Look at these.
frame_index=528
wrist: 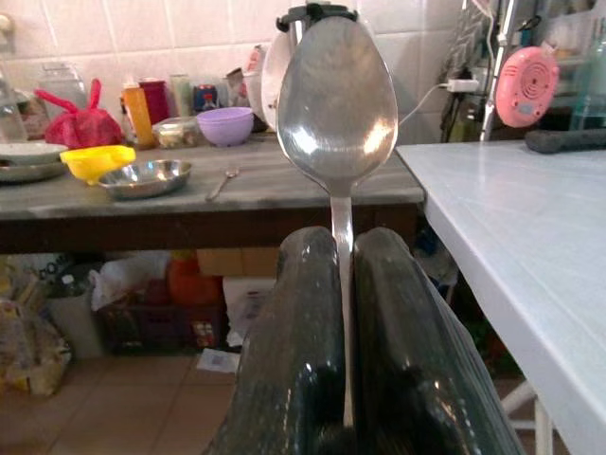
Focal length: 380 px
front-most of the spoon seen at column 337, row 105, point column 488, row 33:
The spoon seen at column 337, row 105.
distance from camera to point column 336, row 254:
3.4 inches.
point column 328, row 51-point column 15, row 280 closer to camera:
Point column 328, row 51.
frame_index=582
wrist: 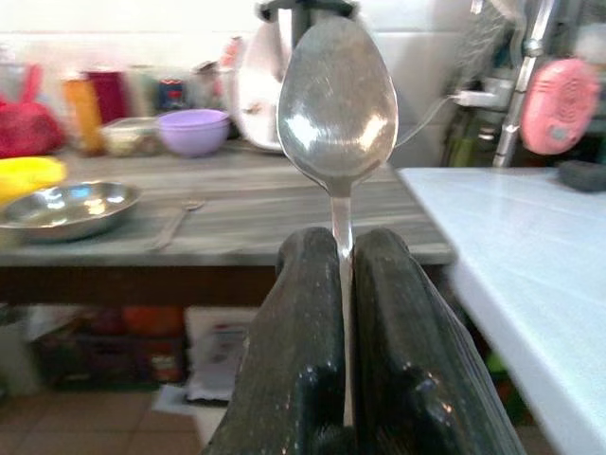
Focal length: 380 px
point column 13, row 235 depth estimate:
17.8 inches.
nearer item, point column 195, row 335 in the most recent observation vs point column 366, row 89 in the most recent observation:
Point column 366, row 89 in the most recent observation.
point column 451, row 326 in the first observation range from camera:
2.4 inches.
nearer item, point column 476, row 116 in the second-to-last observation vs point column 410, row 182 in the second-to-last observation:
Point column 410, row 182 in the second-to-last observation.
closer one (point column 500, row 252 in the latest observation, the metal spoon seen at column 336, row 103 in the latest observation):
The metal spoon seen at column 336, row 103 in the latest observation.
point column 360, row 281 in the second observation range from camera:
3.1 inches.
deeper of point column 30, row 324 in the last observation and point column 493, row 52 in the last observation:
Point column 30, row 324 in the last observation.
